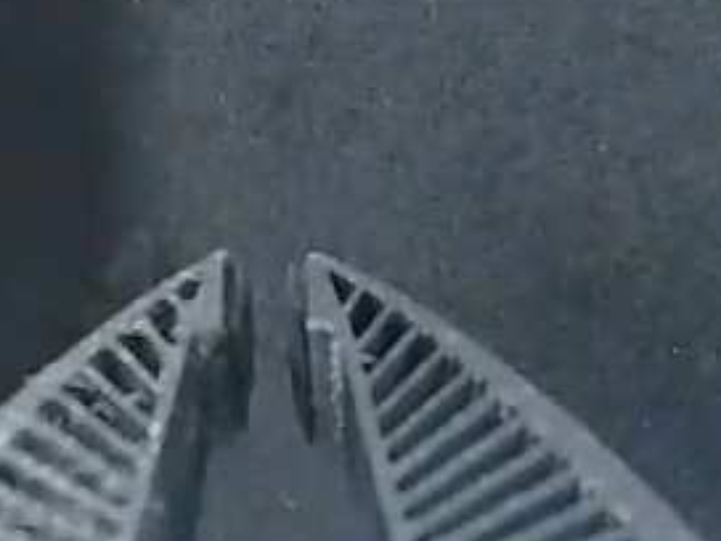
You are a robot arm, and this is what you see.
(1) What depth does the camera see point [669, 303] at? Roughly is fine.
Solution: 0.18 metres
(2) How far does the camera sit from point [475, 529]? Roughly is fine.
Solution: 0.10 metres
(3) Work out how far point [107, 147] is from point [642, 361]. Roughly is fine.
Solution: 0.09 metres
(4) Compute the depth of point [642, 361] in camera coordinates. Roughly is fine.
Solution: 0.17 metres
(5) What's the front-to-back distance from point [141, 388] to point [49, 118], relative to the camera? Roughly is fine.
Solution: 0.08 metres
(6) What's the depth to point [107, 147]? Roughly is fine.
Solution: 0.19 metres
